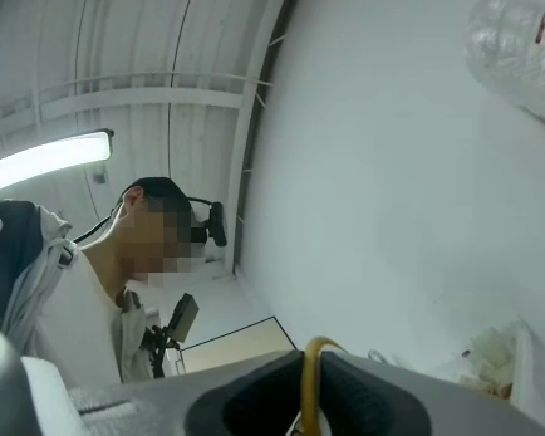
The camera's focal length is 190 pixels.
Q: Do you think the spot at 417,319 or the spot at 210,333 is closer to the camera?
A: the spot at 417,319
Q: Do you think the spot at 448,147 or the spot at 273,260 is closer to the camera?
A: the spot at 448,147
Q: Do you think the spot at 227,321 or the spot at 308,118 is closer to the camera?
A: the spot at 308,118
